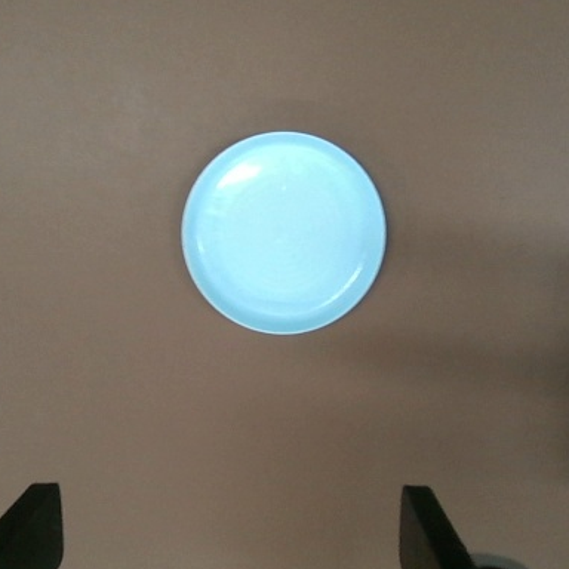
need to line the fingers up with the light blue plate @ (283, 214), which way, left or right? Right.
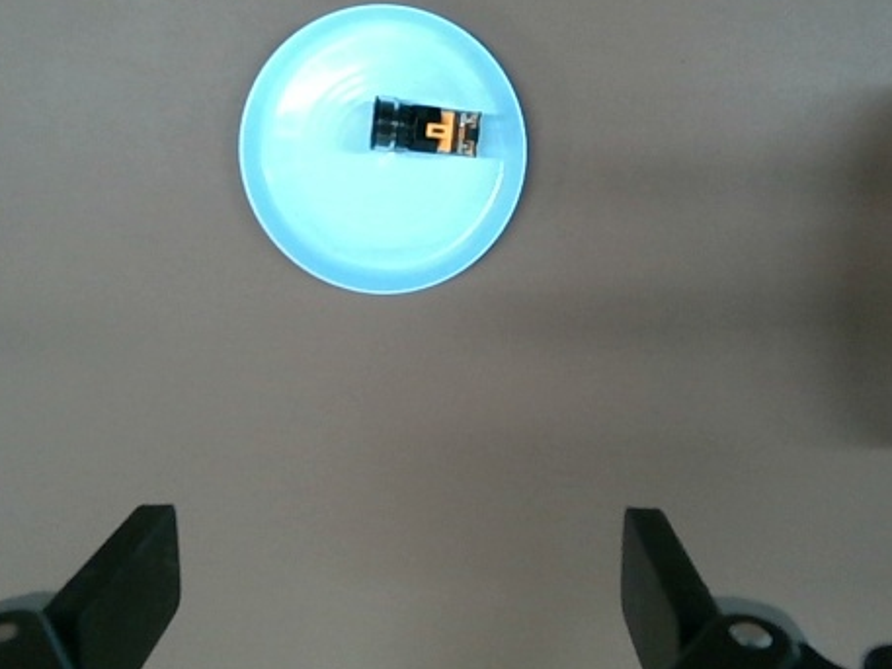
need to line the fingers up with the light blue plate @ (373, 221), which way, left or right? Left.
